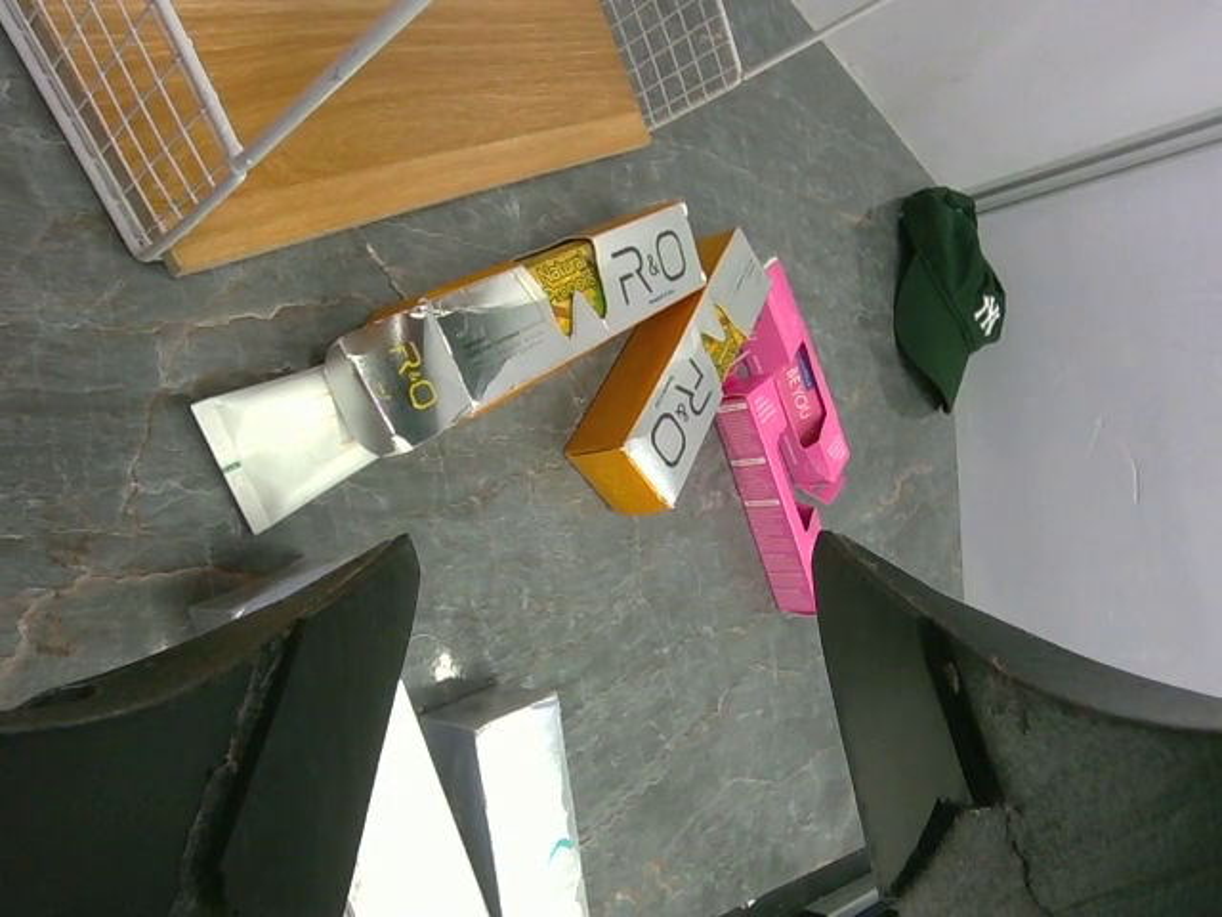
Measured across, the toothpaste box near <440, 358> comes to 48 millimeters.
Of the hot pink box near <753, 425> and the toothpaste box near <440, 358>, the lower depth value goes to the toothpaste box.
